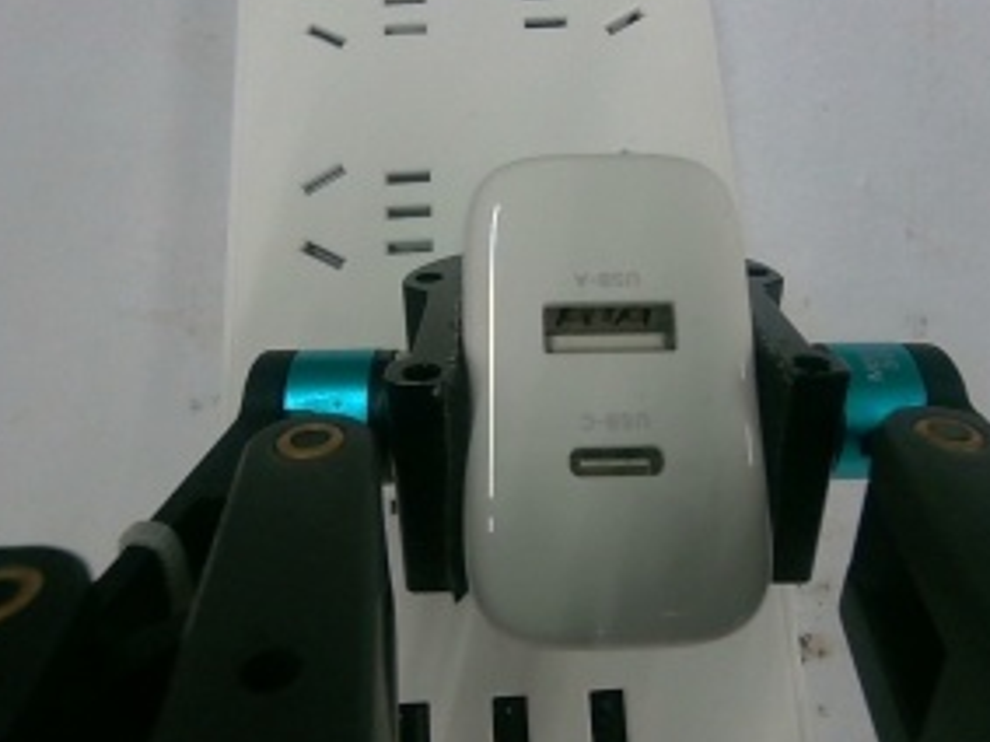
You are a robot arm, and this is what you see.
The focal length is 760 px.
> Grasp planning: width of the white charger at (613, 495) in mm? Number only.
30
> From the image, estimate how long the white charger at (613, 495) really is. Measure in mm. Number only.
54
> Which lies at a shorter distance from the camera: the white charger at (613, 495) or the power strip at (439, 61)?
white charger
